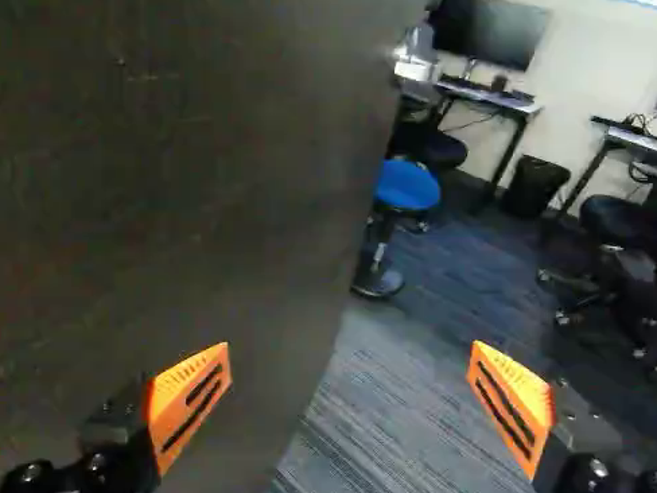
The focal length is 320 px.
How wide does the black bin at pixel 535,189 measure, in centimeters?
Approximately 32.8 centimeters

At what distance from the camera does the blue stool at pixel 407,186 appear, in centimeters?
Approximately 125.8 centimeters

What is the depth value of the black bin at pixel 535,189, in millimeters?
Approximately 2401 millimeters

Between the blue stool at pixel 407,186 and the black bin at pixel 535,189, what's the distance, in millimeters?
Approximately 1679 millimeters

